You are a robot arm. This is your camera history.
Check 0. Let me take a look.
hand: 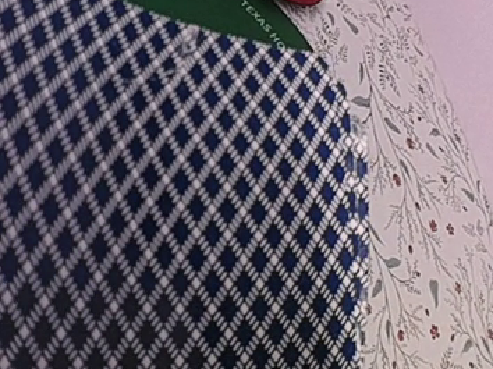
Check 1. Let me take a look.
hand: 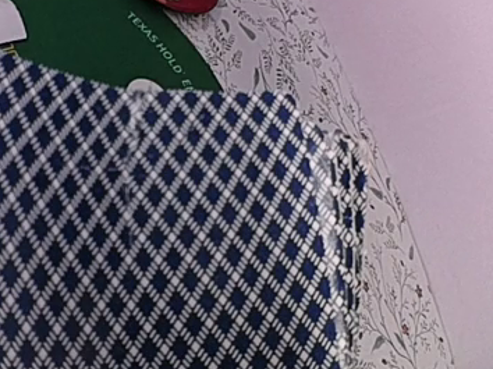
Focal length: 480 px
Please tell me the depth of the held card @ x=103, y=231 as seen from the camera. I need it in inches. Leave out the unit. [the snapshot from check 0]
2.0
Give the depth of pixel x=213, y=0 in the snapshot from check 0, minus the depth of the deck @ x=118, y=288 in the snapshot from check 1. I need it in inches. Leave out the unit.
15.4
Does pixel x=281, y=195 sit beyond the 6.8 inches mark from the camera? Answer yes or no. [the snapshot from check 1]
No
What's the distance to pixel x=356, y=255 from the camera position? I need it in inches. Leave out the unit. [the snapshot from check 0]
2.6
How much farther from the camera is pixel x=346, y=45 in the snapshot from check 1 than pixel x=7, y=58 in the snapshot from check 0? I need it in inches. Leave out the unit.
27.3
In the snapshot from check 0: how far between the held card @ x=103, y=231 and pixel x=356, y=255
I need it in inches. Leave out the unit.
1.4
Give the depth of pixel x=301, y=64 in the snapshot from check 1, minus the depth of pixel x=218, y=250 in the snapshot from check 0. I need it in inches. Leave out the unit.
23.7
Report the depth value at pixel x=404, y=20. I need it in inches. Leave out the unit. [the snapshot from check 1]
26.0
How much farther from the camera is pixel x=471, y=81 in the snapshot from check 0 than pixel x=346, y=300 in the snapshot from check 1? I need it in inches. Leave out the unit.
23.5
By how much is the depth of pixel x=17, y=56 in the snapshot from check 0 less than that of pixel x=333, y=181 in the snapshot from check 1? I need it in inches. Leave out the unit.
0.9
